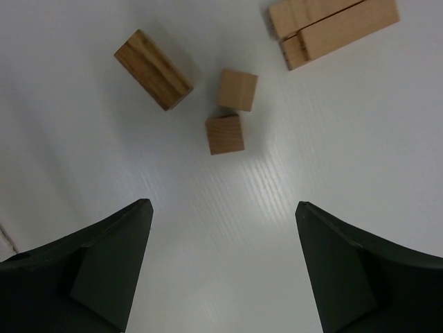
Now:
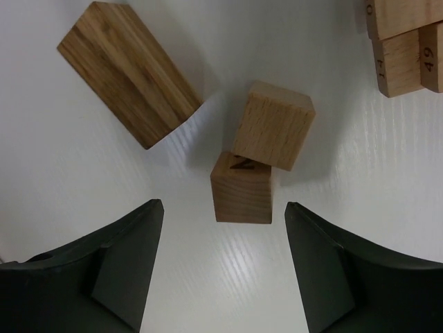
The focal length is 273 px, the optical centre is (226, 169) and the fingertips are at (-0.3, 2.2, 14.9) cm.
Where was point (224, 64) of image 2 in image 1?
[203, 61]
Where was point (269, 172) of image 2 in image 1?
[238, 118]
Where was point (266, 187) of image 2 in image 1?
[238, 125]
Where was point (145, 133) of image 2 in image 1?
[165, 100]
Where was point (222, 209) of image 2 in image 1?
[214, 144]
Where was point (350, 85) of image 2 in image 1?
[273, 68]
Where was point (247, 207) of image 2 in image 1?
[229, 140]
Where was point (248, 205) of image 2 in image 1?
[229, 138]
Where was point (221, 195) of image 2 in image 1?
[213, 134]
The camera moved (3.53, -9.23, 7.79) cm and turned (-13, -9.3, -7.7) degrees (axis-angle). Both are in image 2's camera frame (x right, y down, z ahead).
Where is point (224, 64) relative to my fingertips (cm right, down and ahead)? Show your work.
Same point in image 1: (203, 61)
Lens distortion: small
Without the rotation = (203, 61) rotated by (13, 9.3, 7.7) degrees = (269, -19)
Shift in y = -19 - 64 = -83 px
Pixels from centre = -19 - 169 = -188 px
Depth = (focal length × move down - pixels from centre × move ahead) / shift = (273 × (-9.23) - (-188) × 7.79) / (-83) = (-2519.79 - (-1464.52)) / (-83) = -1055.27 / (-83) = 12.7 cm
Right of the camera = (x - centre x) × depth / focal length = (224 - 226) × 12.7 / 273 = -0.1 cm
Down from the camera = (y - centre y) × depth / focal length = (64 - 169) × 12.7 / 273 = -4.9 cm
From the fingertips = (right, down, depth) - fingertips = (-0.1, -4.9, 12.7) - (-0.3, 2.2, 14.9) = (0.2, -7.1, -2.2) cm
Between the fingers? no
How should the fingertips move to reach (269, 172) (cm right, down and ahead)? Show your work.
Same point in image 1: (238, 118)
Lens distortion: small
Without the rotation = (238, 118) rotated by (13, 9.3, 7.7) degrees = (298, 53)
Shift in y = 53 - 172 = -119 px
Pixels from centre = 53 - 169 = -116 px
Depth = (focal length × move down - pixels from centre × move ahead) / shift = (273 × (-9.23) - (-116) × 7.79) / (-119) = (-2519.79 - (-903.64)) / (-119) = -1616.15 / (-119) = 13.6 cm
Right of the camera = (x - centre x) × depth / focal length = (269 - 226) × 13.6 / 273 = 2.1 cm
Down from the camera = (y - centre y) × depth / focal length = (172 - 169) × 13.6 / 273 = 0.1 cm
From the fingertips = (right, down, depth) - fingertips = (2.1, 0.1, 13.6) - (-0.3, 2.2, 14.9) = (2.4, -2.1, -1.3) cm
Between the fingers? no
